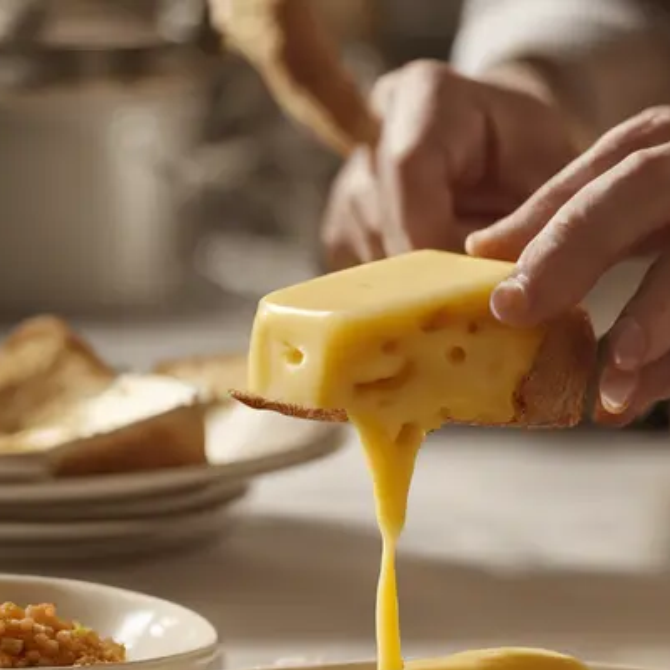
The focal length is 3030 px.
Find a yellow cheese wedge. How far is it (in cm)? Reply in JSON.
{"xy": [411, 371], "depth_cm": 81.2}
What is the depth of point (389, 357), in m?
0.81
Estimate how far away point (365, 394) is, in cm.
81.0
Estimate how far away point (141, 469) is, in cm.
108.5
